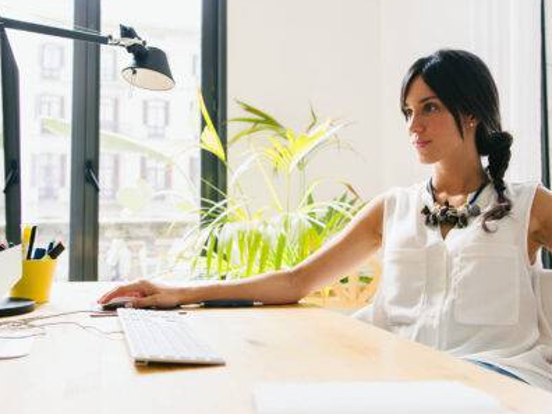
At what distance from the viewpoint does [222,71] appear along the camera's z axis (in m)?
2.99

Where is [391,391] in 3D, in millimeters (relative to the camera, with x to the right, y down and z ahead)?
(123, 197, 643)

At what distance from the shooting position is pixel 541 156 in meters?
2.19

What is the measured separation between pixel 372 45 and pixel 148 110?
1214 millimetres

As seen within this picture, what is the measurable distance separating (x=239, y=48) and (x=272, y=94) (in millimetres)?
277

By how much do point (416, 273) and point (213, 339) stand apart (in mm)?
587

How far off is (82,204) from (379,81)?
5.33ft

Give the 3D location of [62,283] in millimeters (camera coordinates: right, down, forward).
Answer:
(-669, 240, 1889)

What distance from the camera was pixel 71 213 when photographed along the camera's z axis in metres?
2.85

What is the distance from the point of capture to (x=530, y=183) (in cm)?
140

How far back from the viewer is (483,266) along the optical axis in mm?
1327

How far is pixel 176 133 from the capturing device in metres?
3.04

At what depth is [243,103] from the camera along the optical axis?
2845mm

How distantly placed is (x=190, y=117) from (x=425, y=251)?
1.91 m

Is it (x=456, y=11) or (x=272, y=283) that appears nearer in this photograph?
(x=272, y=283)

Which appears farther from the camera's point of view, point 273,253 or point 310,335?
point 273,253

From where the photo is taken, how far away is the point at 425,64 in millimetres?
1521

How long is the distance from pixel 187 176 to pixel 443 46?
50.8 inches

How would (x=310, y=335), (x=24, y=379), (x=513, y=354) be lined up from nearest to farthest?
(x=24, y=379), (x=310, y=335), (x=513, y=354)

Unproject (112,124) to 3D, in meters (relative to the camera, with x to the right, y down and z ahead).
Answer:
(-0.80, -0.40, 2.95)

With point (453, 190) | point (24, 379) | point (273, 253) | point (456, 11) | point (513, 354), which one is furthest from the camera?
point (456, 11)

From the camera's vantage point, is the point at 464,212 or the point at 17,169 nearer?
the point at 17,169

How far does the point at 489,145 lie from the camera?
1513 millimetres
